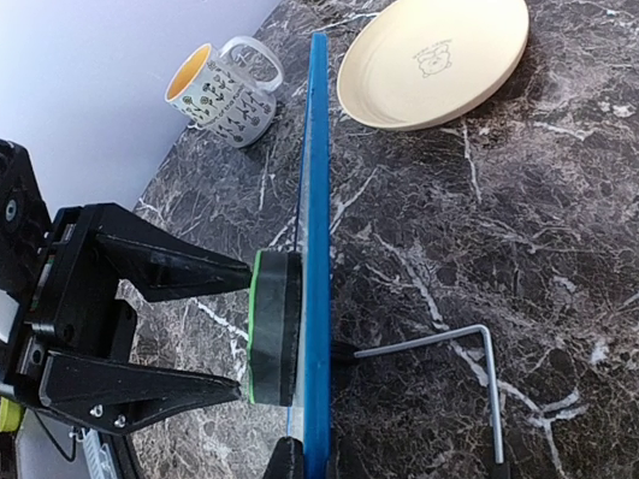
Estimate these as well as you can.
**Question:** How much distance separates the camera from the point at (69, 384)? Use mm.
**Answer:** 132 mm

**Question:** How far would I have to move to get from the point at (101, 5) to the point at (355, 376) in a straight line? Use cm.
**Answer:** 71.6 cm

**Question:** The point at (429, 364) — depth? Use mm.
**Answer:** 250 mm

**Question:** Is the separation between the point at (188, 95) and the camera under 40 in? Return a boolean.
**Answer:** true

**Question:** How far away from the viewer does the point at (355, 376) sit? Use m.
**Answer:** 0.281 m

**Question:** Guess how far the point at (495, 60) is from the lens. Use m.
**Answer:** 0.304 m

